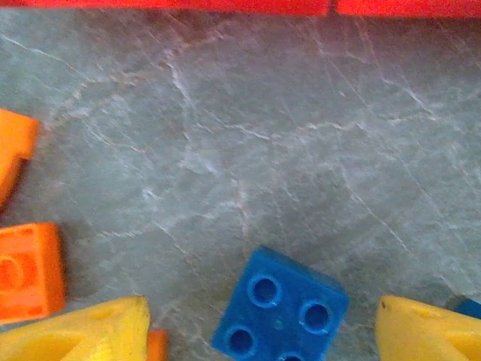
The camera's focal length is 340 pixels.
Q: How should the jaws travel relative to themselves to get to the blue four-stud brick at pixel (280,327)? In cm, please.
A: Right by 0.5 cm, down by 0.6 cm and forward by 0.1 cm.
